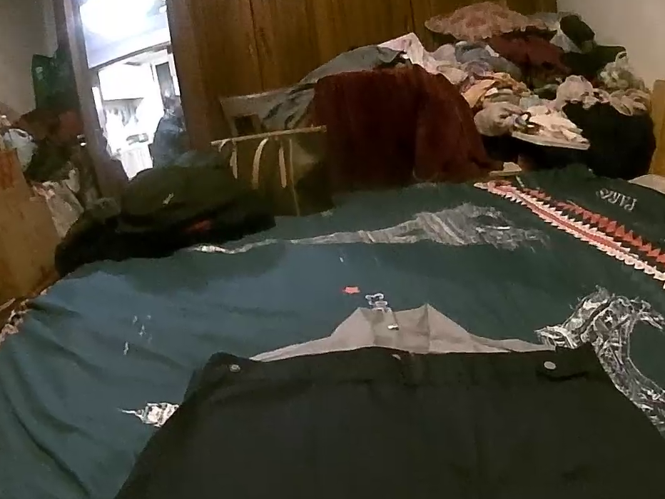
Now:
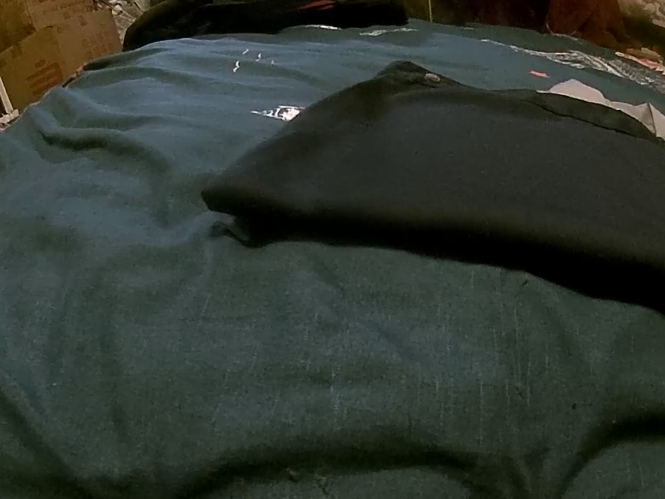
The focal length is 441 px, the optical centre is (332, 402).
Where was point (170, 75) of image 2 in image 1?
[85, 362]
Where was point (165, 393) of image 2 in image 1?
out of view
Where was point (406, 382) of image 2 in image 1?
out of view
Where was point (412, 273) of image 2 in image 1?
out of view
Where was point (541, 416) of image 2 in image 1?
out of view
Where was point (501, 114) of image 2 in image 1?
[259, 412]
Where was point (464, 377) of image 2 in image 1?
out of view
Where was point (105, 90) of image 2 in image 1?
[46, 365]
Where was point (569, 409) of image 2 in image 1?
out of view
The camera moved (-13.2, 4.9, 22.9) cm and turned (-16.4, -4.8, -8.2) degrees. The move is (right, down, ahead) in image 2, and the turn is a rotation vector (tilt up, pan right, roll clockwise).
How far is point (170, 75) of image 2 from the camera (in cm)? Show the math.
Match in image 1: (85, 362)
Lens distortion: too large to triangulate
Estimated depth: about 32.2 cm
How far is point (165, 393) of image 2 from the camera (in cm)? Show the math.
Match in image 1: out of view, so can't triangulate
Estimated depth: about 10.5 cm
